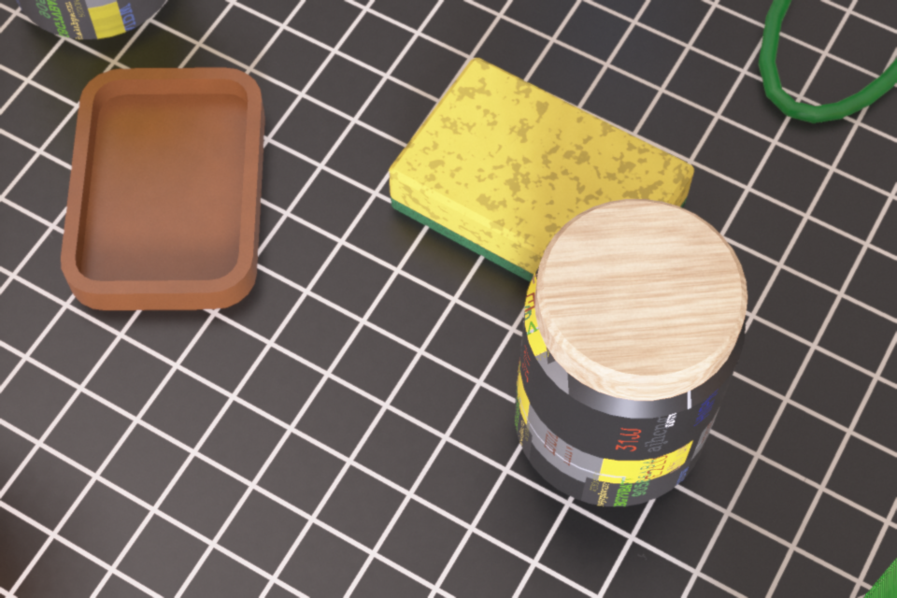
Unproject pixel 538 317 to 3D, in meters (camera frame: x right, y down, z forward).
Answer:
(0.027, 0.005, 0.452)

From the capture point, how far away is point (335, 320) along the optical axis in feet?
1.83

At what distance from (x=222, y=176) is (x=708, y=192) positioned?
0.18 meters

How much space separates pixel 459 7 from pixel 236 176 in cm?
11.9

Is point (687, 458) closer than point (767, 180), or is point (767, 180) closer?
point (687, 458)

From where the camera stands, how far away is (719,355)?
0.44 m

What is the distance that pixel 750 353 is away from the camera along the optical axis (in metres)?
0.55

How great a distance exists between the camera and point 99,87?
58.9cm

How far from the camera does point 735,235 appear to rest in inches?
22.61

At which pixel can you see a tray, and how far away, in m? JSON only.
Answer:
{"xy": [164, 190], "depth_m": 0.579}

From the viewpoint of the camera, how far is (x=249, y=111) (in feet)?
1.92

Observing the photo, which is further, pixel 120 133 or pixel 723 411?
pixel 120 133

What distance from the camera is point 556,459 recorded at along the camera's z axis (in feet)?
1.64

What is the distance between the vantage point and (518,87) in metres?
0.57

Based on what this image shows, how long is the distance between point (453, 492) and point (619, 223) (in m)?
0.12

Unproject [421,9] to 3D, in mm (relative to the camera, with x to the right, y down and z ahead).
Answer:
(-11, -118, 623)

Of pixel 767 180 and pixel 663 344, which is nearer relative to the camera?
pixel 663 344

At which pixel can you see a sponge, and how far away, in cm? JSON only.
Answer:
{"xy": [520, 167], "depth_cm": 55.8}

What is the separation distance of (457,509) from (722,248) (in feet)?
0.45
